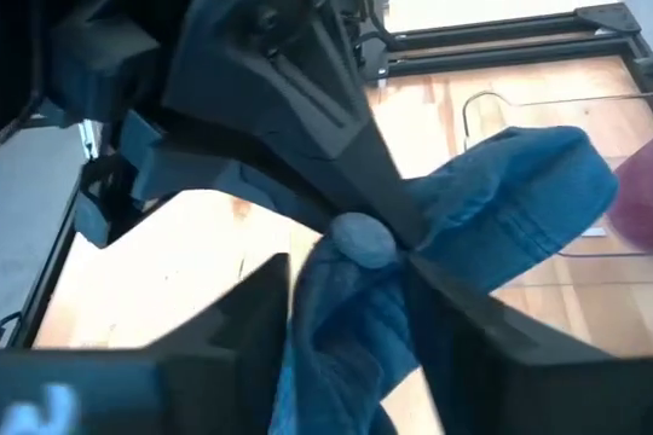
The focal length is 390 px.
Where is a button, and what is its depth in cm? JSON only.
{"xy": [362, 237], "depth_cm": 9.8}
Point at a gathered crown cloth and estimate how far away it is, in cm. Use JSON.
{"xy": [340, 301], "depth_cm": 10.0}
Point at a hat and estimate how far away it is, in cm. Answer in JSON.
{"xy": [518, 192], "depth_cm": 11.3}
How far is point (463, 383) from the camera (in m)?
0.075
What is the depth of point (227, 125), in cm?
9.9
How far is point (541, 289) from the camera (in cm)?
37.3
